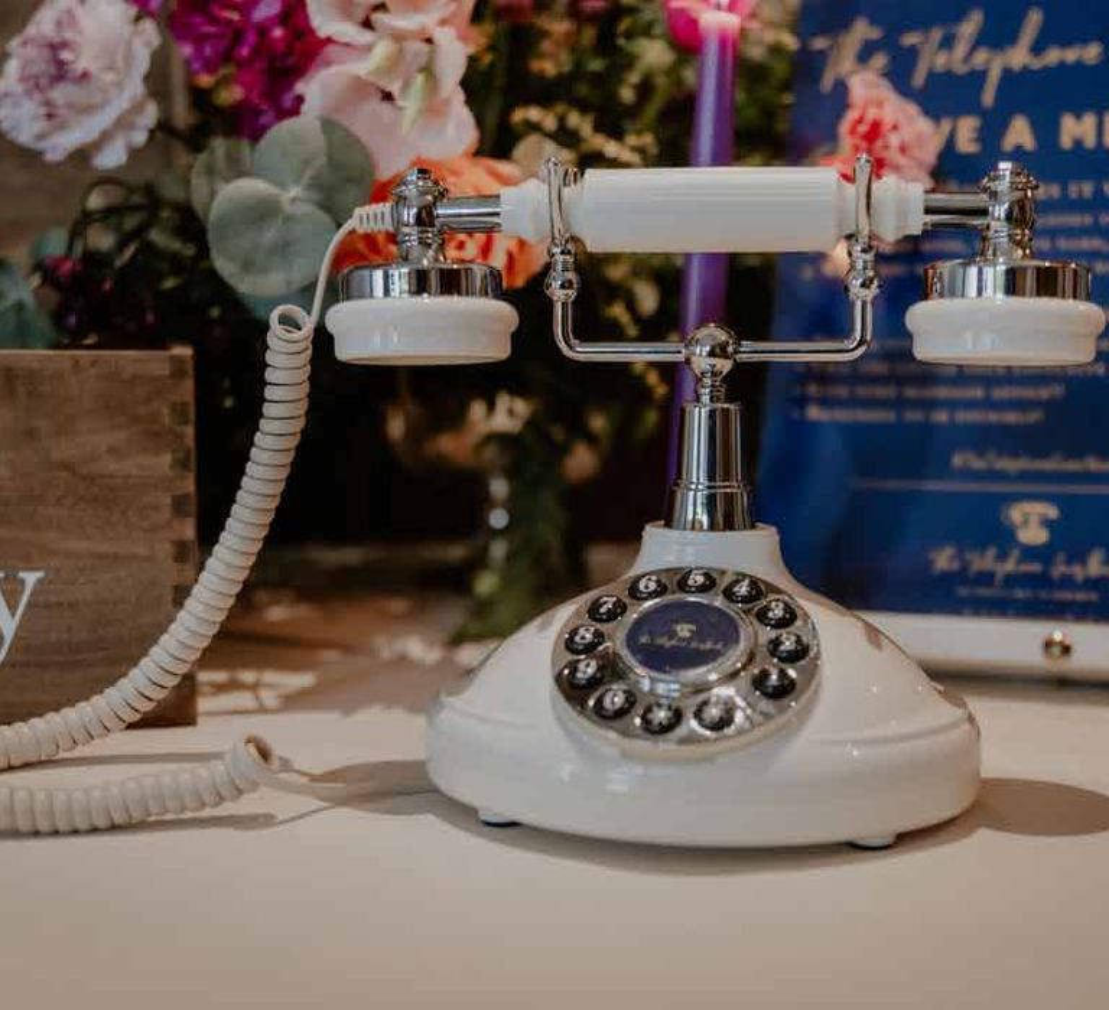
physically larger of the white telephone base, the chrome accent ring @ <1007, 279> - The white telephone base.
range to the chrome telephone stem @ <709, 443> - 82.4 cm.
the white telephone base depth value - 74.0 cm.
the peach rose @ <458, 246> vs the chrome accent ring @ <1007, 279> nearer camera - The chrome accent ring.
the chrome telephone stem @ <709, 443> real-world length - 7.3 cm.
